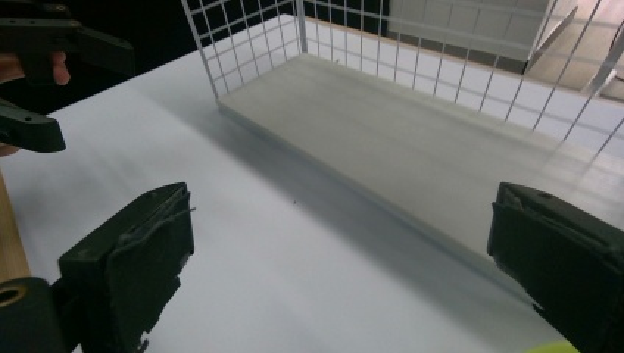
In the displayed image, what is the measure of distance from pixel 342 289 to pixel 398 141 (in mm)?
147

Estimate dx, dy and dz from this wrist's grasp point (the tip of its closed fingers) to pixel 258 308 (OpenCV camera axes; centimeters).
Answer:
(-4.6, 8.5, 11.0)

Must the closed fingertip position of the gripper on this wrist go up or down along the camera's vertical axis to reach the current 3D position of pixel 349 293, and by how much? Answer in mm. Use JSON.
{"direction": "down", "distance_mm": 75}

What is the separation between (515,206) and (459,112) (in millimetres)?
271

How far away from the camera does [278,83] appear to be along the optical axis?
1.318 ft

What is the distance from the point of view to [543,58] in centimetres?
160.4

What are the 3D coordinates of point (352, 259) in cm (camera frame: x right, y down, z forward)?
(3.1, 6.3, 24.0)

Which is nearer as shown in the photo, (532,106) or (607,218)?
(607,218)

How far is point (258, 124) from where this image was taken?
344mm

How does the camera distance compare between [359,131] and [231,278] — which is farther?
[359,131]

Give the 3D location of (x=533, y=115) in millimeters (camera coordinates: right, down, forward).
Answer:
(224, -61, 320)

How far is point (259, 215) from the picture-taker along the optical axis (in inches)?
10.93

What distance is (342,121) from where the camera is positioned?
331 mm

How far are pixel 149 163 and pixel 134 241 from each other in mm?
311

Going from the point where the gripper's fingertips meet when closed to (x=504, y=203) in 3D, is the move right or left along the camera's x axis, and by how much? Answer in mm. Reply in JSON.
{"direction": "right", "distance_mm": 42}

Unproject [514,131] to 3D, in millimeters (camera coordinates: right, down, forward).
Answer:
(188, -41, 294)

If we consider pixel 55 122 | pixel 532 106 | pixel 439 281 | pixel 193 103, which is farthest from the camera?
pixel 193 103

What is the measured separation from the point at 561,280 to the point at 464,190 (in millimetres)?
197

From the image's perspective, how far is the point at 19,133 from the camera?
0.545ft

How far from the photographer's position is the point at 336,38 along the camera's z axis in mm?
504

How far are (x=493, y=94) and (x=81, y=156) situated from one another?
0.471m

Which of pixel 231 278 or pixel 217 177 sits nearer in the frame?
pixel 231 278

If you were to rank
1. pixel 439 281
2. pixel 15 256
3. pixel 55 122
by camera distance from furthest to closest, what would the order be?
pixel 15 256 → pixel 439 281 → pixel 55 122

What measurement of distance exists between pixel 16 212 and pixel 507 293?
0.431 metres

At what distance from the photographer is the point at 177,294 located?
23.5 cm

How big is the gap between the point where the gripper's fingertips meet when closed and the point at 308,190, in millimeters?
180

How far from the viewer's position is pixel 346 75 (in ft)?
1.296
